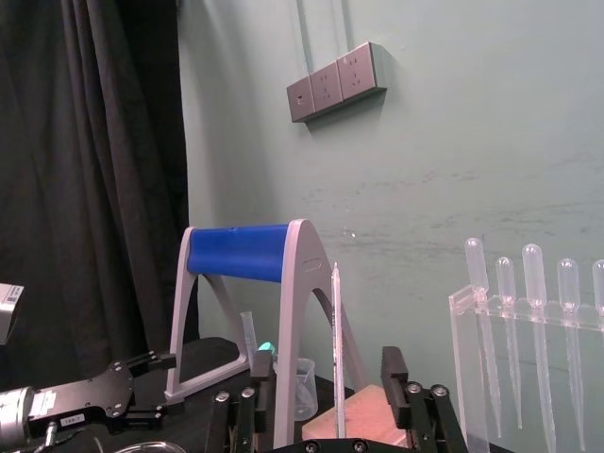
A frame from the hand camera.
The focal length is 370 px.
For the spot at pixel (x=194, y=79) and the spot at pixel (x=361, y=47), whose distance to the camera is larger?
The spot at pixel (x=194, y=79)

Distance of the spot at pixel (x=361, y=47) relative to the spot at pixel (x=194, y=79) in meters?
About 0.803 metres

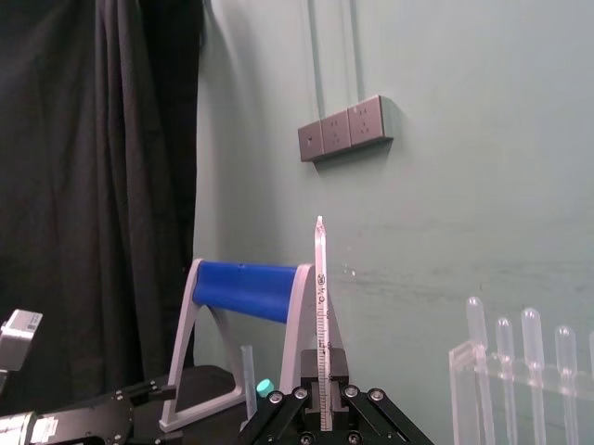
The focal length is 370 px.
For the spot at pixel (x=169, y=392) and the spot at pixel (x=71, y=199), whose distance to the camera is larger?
The spot at pixel (x=71, y=199)

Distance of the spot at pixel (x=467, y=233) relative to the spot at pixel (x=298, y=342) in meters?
About 0.412 metres

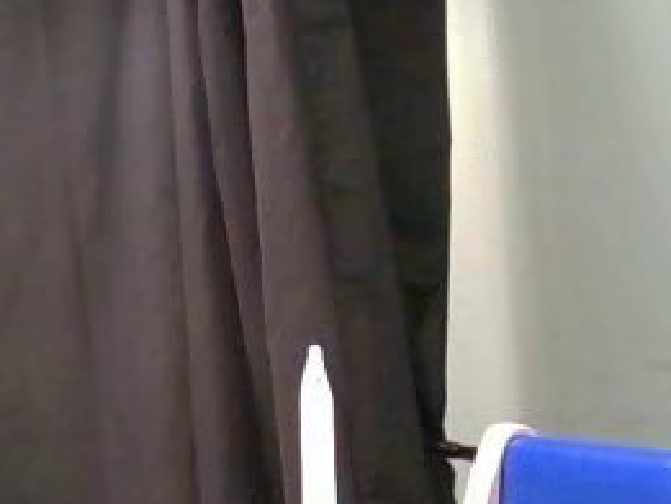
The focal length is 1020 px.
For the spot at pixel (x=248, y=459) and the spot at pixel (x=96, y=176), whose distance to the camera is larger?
The spot at pixel (x=96, y=176)

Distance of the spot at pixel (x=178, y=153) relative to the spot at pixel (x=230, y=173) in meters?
About 0.101 metres

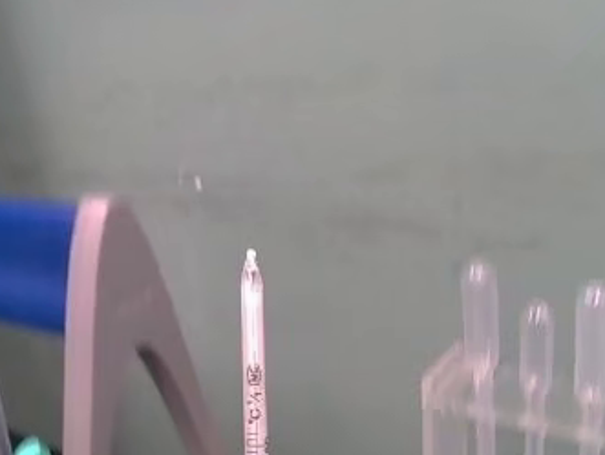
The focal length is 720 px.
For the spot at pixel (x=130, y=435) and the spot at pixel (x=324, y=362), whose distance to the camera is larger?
The spot at pixel (x=130, y=435)

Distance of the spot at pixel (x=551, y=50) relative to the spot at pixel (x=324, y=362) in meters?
About 0.379 metres

